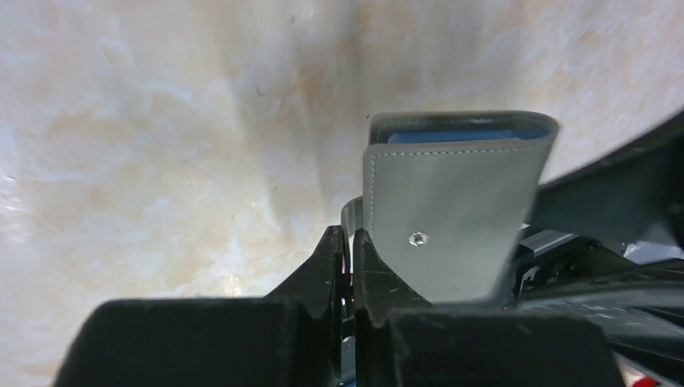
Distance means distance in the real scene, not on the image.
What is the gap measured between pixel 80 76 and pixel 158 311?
166 millimetres

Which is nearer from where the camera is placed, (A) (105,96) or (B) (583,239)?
(A) (105,96)

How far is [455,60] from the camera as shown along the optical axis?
0.231m

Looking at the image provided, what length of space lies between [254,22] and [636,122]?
1.316 feet

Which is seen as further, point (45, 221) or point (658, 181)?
point (45, 221)

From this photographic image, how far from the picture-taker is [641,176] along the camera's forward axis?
14.7cm

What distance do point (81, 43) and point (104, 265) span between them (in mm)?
114

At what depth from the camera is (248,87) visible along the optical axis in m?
0.183

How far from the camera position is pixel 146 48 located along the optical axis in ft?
0.513

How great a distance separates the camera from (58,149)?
158mm

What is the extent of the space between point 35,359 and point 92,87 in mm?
159

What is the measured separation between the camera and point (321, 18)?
184 millimetres

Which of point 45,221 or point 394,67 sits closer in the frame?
point 45,221

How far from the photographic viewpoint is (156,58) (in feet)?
0.525

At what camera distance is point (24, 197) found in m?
0.160

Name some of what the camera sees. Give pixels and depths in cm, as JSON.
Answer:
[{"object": "small metal snap", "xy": [416, 238], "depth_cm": 15.8}]

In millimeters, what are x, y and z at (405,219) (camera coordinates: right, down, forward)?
(25, 11, 150)

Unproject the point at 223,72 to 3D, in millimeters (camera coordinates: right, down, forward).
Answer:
(-63, -61, 174)
